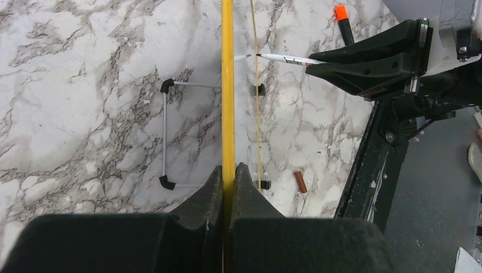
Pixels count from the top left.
### If this shot were printed on clear film and looked at from the back, would the marker near [305, 62] appear on the left or right of the yellow strip near [228, 29]?
a. left
b. right
a.

### Using pixel coordinates with the origin at the top-left corner, does the marker near [305, 62] have a larger x value than the yellow strip near [228, 29]?
a. yes
b. no
a.

### If the two objects were slid sideways until they lined up along the camera's line of sight, which would be blocked from view, the marker near [305, 62] or the yellow strip near [228, 29]?
a. the yellow strip
b. the marker
b.

